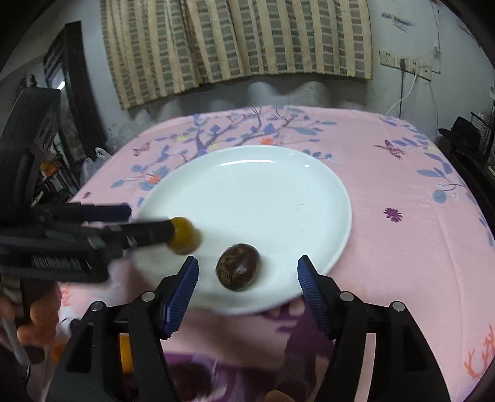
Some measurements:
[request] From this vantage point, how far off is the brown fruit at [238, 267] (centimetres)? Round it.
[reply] Somewhere near 15 cm.
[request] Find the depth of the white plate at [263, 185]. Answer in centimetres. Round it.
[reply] Depth: 26 cm.
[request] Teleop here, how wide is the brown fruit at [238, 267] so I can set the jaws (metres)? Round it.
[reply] I'd say 0.03 m.
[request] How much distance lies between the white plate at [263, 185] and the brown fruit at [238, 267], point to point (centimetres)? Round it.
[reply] Estimated: 14 cm.
